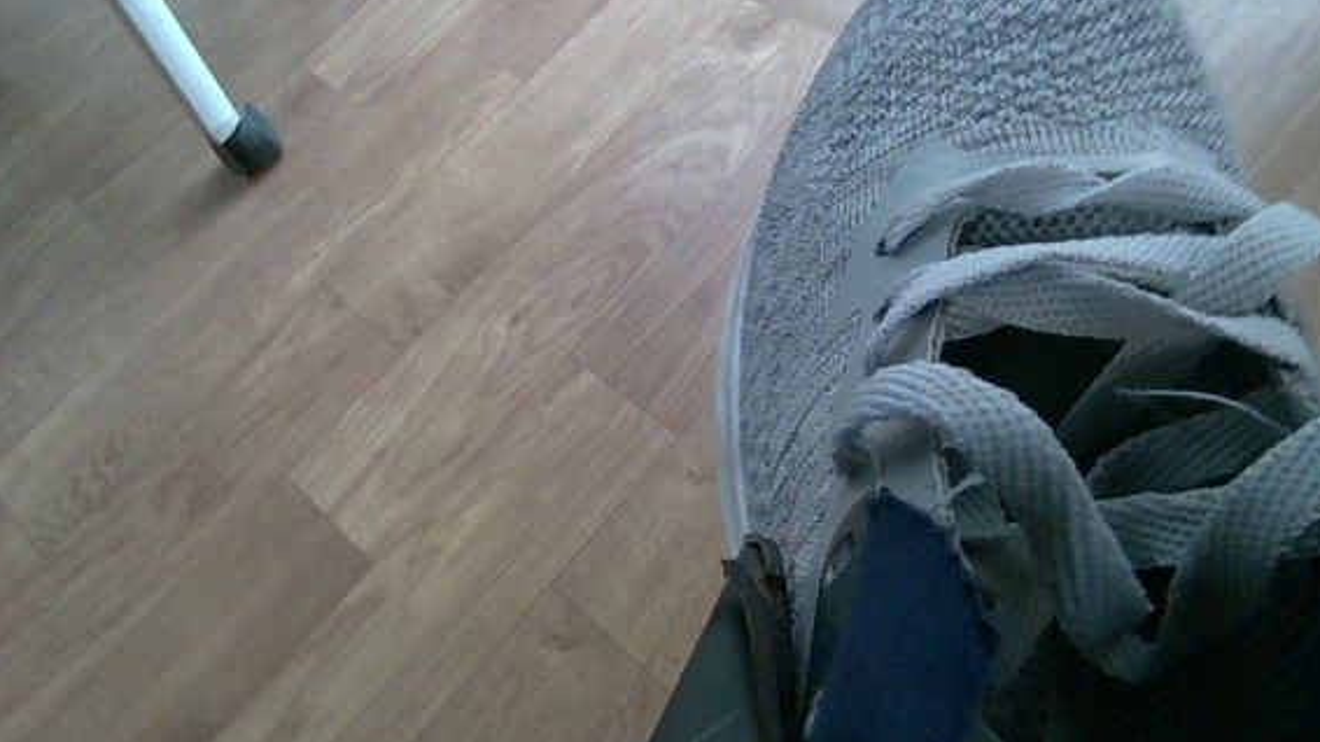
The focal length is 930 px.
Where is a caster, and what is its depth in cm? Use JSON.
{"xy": [253, 145], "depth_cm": 84.6}
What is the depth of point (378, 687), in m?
0.606
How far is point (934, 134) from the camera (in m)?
0.143
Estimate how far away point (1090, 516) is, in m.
0.081
